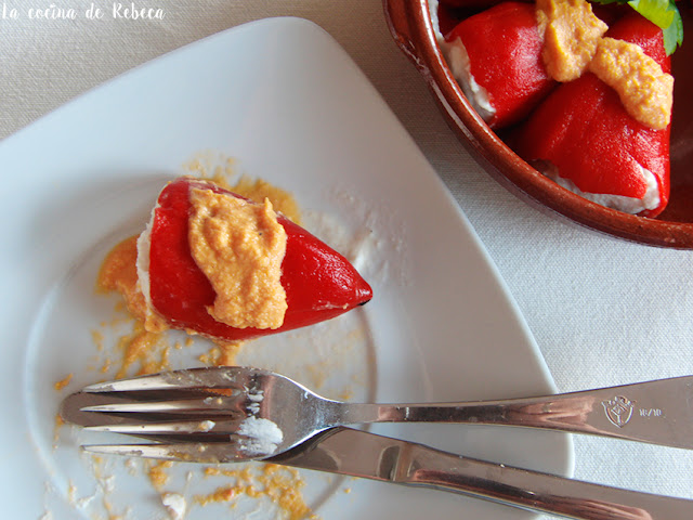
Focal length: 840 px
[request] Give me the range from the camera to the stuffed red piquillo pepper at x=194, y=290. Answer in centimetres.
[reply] 23.1 cm.
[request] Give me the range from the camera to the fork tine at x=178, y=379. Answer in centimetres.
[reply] 24.1 cm.
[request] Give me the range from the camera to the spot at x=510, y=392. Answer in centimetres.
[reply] 24.4 cm.
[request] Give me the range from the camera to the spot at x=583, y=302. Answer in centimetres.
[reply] 26.1 cm.
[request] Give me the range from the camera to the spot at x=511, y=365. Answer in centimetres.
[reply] 24.4 cm.
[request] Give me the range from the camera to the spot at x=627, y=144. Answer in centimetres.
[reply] 22.3 cm.
